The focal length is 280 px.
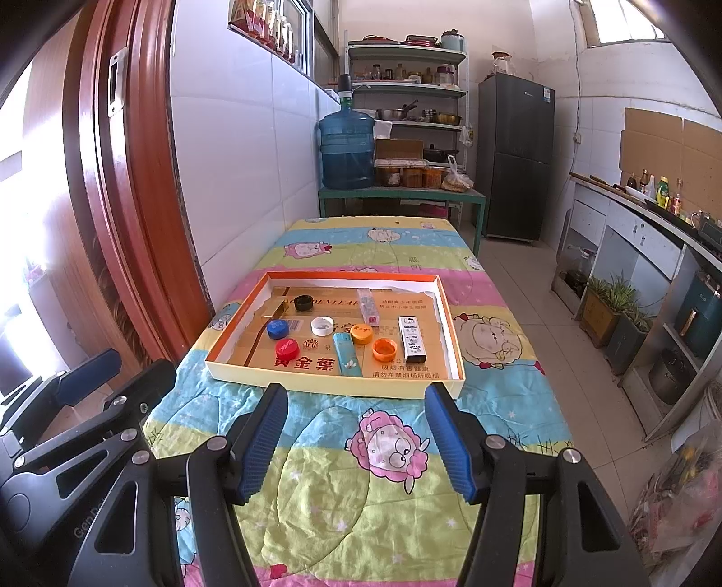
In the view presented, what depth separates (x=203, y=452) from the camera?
0.07m

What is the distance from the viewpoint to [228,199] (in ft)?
1.56

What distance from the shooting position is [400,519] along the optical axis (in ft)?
0.60

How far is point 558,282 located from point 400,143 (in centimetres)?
124.0

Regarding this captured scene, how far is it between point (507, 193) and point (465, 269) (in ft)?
6.25

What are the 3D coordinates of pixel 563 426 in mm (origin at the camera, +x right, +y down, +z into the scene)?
(236, 128, 235)

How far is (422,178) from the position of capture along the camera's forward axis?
1224mm

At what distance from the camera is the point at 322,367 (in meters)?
0.33

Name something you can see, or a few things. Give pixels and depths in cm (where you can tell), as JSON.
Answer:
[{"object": "white lighter", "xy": [412, 339], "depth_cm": 34.9}, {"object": "blue cap", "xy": [277, 328], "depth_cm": 36.6}, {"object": "black cap", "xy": [304, 302], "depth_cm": 44.3}, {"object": "white cap", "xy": [322, 325], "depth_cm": 38.5}, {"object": "clear plastic packet", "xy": [367, 307]}, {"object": "teal lighter", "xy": [347, 355], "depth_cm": 32.9}]

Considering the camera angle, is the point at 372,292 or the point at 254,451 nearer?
the point at 254,451

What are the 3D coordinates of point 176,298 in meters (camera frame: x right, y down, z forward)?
(-0.284, -0.026, 0.363)

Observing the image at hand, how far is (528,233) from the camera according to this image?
2.06 metres

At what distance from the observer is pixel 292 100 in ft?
2.41

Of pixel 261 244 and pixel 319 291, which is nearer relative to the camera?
pixel 319 291

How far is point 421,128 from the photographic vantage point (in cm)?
200.1

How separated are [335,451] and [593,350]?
1430 mm

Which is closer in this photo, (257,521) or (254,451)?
(254,451)

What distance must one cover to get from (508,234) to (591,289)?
1206 millimetres
